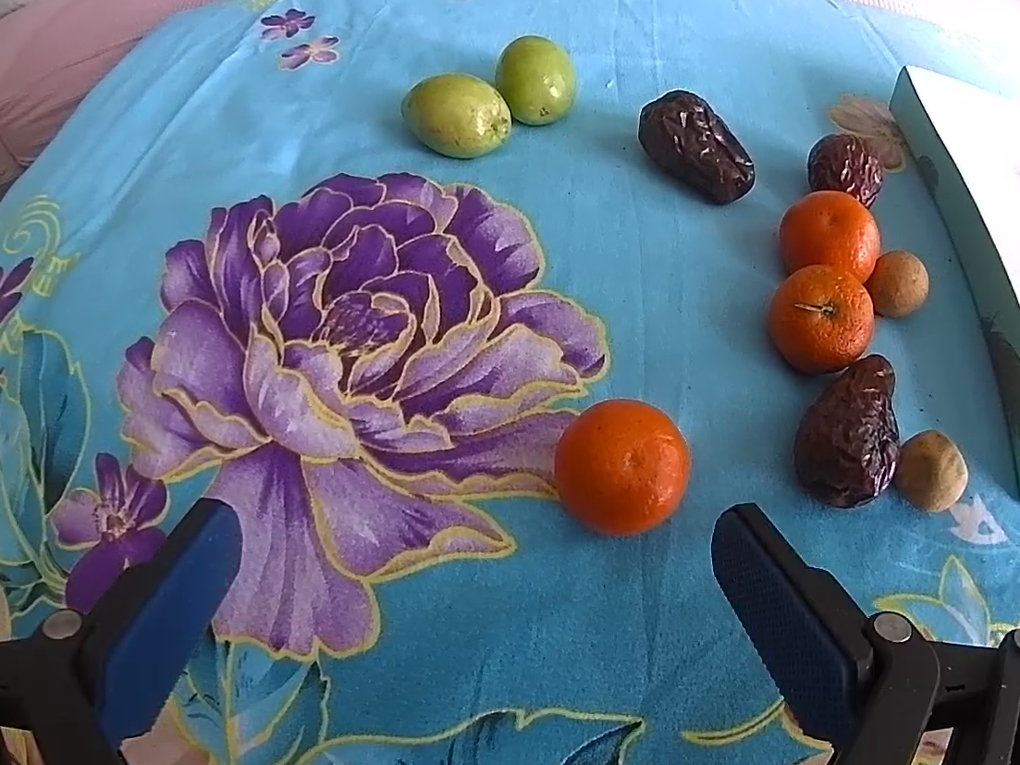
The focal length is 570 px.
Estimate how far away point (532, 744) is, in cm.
11.3
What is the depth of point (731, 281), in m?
0.188
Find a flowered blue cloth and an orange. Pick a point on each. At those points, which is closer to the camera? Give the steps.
Flowered blue cloth: pixel (233, 289), depth ≈ 20.6 cm
Orange: pixel (619, 460), depth ≈ 13.3 cm
Compare the depths: 13.3 < 20.6
Answer: orange
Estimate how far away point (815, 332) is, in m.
0.152
